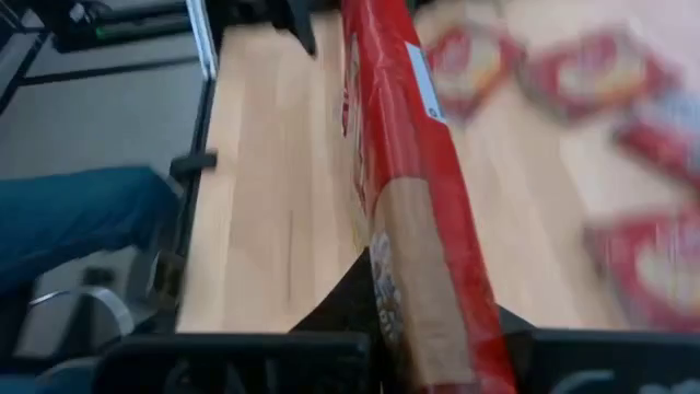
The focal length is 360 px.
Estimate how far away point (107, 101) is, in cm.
175.5
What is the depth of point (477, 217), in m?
0.360
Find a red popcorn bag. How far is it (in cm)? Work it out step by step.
Pixel: (588, 77)
Opposite edges: (532, 97), (652, 53)
Apparent span = sqrt((652 - 532)^2 + (97 - 53)^2) = 128 px
Real span ≈ 15.5 cm
Depth = focal length * real span / apparent span = 360 * 15.5 / 128 = 43.6 cm
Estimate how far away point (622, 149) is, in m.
0.378
